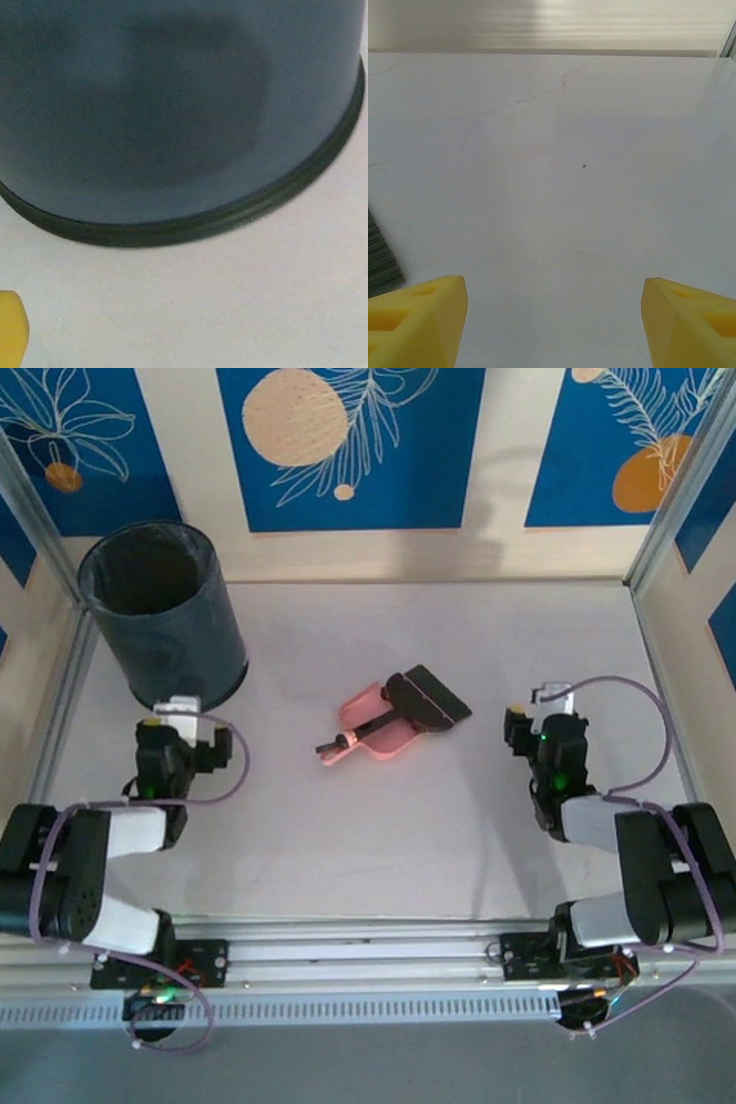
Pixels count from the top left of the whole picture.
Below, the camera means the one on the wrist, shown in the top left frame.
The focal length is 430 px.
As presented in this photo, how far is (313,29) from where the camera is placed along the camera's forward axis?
0.146 metres

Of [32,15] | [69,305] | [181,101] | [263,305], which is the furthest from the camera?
[69,305]

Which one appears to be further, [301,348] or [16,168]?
[16,168]

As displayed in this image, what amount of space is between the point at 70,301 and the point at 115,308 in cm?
2.1

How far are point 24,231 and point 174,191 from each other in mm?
91

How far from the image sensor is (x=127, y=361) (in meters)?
0.172

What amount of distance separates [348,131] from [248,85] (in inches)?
3.54

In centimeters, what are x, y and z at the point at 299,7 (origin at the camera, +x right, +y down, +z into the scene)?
(3.8, -5.9, 13.5)

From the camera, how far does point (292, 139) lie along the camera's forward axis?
0.579 feet

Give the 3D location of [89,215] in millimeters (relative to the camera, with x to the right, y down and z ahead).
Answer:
(-40, 13, 190)

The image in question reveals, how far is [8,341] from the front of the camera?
0.095 m

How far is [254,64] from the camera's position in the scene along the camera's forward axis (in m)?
0.139

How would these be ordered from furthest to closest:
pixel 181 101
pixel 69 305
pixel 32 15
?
1. pixel 69 305
2. pixel 181 101
3. pixel 32 15

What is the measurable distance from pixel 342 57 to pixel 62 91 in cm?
11.7

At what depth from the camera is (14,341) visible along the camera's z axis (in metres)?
0.097

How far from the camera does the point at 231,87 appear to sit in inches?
5.59

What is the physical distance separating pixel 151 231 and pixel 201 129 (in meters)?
0.059

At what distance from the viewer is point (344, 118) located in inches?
8.06

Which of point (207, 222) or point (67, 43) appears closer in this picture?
point (67, 43)

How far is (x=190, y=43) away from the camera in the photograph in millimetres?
126

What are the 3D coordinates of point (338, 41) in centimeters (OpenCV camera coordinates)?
(6.3, -5.8, 16.5)

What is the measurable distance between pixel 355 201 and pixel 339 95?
0.050 metres

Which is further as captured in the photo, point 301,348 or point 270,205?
point 270,205
